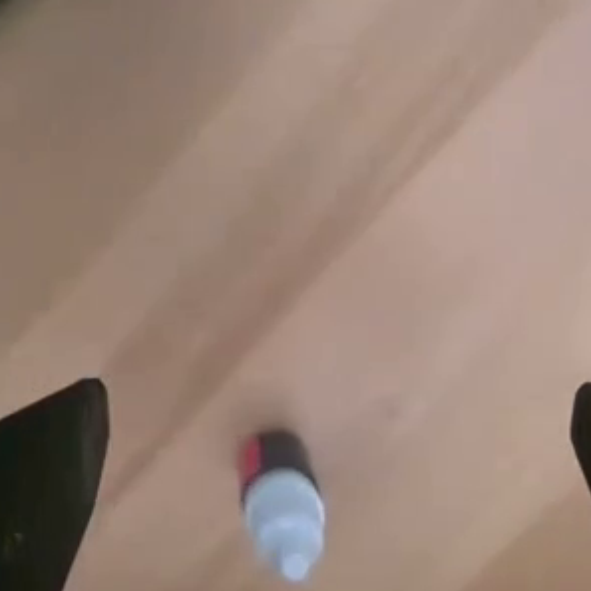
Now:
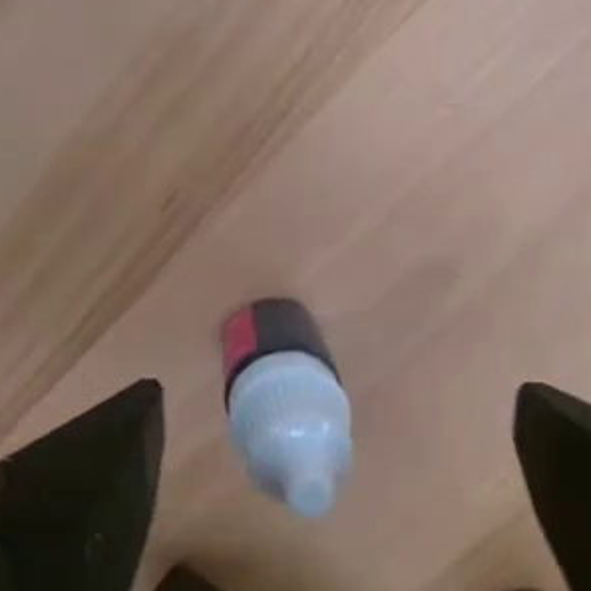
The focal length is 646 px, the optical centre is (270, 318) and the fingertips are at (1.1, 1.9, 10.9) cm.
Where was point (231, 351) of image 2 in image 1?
[245, 469]
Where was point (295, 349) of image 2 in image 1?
[287, 466]
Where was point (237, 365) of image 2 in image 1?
[249, 478]
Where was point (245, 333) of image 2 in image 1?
[254, 457]
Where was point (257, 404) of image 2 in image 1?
[265, 509]
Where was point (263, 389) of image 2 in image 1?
[268, 498]
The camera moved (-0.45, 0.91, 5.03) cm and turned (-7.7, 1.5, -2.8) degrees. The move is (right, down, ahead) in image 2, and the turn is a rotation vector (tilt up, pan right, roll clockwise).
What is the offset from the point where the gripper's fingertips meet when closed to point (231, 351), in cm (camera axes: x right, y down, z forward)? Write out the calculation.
In image 1: (245, 469)
Lens distortion: small
With the camera's turn undone = (245, 469) rotated by (7.7, -1.5, 2.8) degrees = (224, 378)
Shift in y = 378 − 351 = 27 px
Pixels from centre = 378 − 318 = 60 px
Depth = (focal length × move down − pixels from centre × move ahead) ÷ shift = (646 × 0.91 − 60 × 5.03) ÷ 27 = (587.86 − 301.8) ÷ 27 = 286.06 ÷ 27 = 10.6 cm
Right of the camera = (x − centre x) × depth ÷ focal length = (231 − 270) × 10.6 ÷ 646 = -0.6 cm
Down from the camera = (y − centre y) × depth ÷ focal length = (351 − 318) × 10.6 ÷ 646 = 0.5 cm
From the fingertips = (right, down, depth) − fingertips = (-0.6, 0.5, 10.6) − (1.1, 1.9, 10.9) = (-1.7, -1.4, -0.3) cm
Is that point where the fingertips would close? maybe
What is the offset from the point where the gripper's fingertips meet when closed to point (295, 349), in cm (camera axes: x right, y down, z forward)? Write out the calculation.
In image 1: (287, 466)
Lens distortion: small
With the camera's turn undone = (287, 466) rotated by (7.7, -1.5, 2.8) degrees = (265, 377)
Shift in x = 265 − 295 = -30 px
Pixels from centre = 265 − 270 = -5 px
Depth = (focal length × move right − pixels from centre × move ahead) ÷ shift = (646 × (-0.45) − (-5) × 5.03) ÷ (-30) = (-290.7 − (-25.15)) ÷ (-30) = -265.55 ÷ (-30) = 8.9 cm
Right of the camera = (x − centre x) × depth ÷ focal length = (295 − 270) × 8.9 ÷ 646 = 0.3 cm
Down from the camera = (y − centre y) × depth ÷ focal length = (349 − 318) × 8.9 ÷ 646 = 0.4 cm
From the fingertips = (right, down, depth) − fingertips = (0.3, 0.4, 8.9) − (1.1, 1.9, 10.9) = (-0.8, -1.5, -2.0) cm
Is that point where the fingertips would close? no
